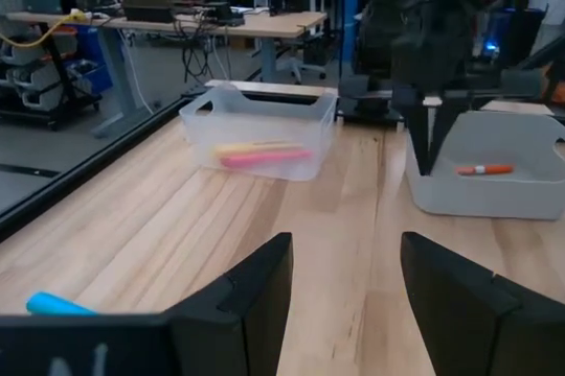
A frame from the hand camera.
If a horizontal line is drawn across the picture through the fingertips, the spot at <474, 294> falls below it.
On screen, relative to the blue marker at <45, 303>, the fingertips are higher.
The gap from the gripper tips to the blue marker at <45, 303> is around 295 millimeters.
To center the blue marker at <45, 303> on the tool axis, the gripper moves 235 millimeters left and 125 millimeters down.
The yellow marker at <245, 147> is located 381 millimeters from the end effector's fingertips.
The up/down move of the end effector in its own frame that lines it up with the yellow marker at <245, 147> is 48 millimeters down.
